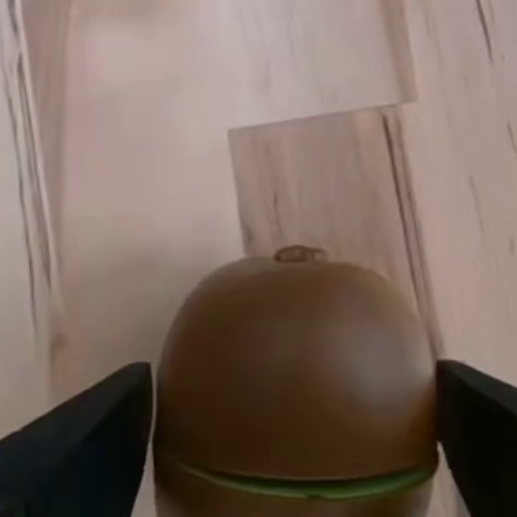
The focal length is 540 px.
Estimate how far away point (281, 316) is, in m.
0.088
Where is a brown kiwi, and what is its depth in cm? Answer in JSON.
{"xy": [298, 324], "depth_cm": 8.7}
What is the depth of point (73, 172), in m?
0.127
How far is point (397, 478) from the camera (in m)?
0.088
